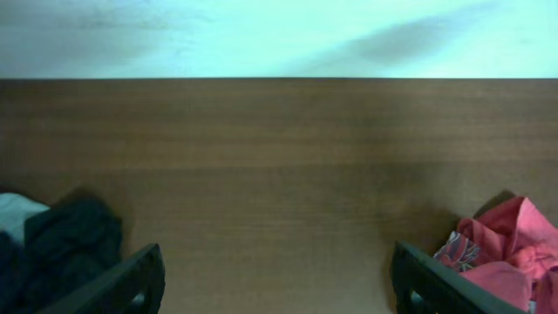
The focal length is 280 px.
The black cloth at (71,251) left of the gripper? Yes.
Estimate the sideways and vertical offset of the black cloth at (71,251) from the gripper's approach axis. Left by 26.9 centimeters, down by 19.6 centimeters.
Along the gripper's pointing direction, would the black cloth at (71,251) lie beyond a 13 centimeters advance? Yes.
